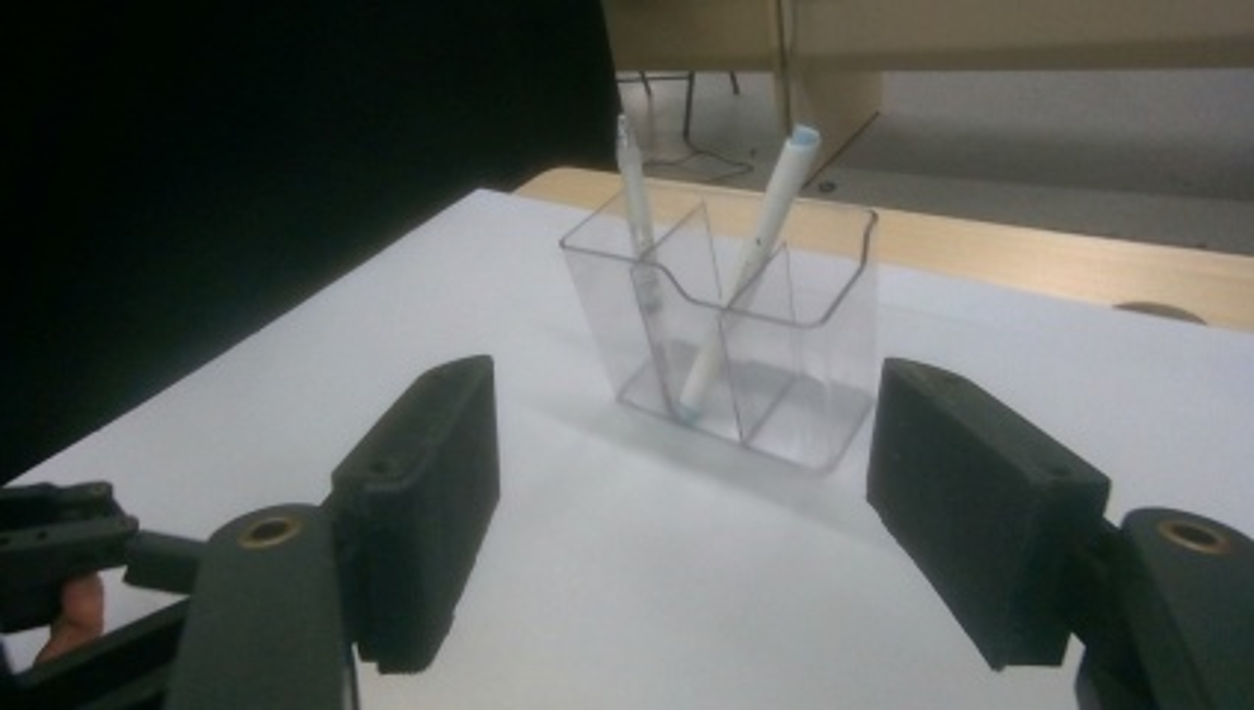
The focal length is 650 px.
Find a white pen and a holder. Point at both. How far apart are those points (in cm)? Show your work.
White pen: at (800, 152), depth ≈ 25.8 cm
Holder: at (782, 335), depth ≈ 24.6 cm
Offset in the image plane ≈ 7.5 cm
Depth offset = 25.8 − 24.6 = 1.2 cm
Distance = √(offset in the image plane² + depth offset²) = √(7.5² + 1.2²) = 7.6 cm
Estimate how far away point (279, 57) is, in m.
1.133
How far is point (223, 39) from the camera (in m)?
1.062
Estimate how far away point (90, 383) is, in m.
1.038
